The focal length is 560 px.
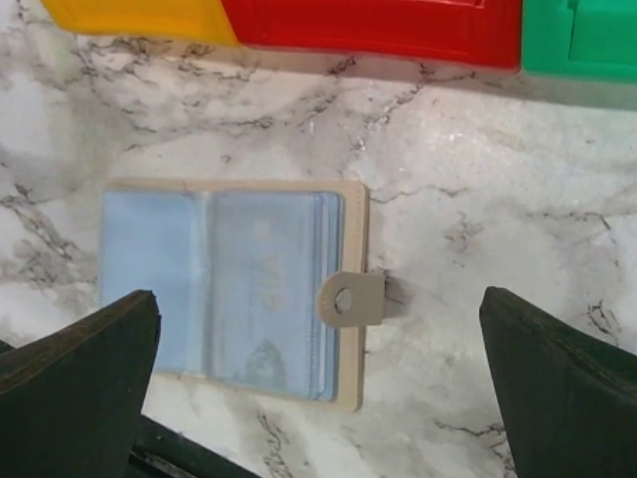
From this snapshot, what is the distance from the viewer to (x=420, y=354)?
236mm

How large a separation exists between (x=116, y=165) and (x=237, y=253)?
0.105m

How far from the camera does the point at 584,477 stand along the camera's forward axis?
0.086 metres

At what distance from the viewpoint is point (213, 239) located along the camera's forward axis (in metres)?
0.281

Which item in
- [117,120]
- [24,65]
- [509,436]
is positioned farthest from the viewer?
[24,65]

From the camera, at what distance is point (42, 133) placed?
13.77 inches

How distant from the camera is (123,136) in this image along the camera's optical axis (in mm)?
317

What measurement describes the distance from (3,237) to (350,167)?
25.4 centimetres

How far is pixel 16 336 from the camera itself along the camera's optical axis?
365 mm

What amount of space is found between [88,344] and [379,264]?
0.154m

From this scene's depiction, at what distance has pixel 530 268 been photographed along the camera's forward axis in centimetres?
21.4

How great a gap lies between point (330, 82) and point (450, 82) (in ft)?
0.185

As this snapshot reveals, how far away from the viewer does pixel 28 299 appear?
0.359m

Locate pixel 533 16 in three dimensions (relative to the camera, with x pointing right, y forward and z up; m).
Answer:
(0.066, 0.167, 0.069)

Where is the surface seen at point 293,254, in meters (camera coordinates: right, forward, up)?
(-0.011, 0.253, -0.007)

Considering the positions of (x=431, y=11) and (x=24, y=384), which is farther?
(x=431, y=11)

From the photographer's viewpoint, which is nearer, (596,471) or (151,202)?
(596,471)

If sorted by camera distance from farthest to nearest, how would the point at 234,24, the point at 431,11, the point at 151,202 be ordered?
1. the point at 151,202
2. the point at 234,24
3. the point at 431,11

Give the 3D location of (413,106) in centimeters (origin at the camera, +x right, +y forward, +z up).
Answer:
(4.1, 23.6, 5.7)

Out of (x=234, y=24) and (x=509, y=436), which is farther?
(x=234, y=24)

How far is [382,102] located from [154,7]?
0.113 metres

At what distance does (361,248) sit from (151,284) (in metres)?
0.118

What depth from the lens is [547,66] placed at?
0.583 feet
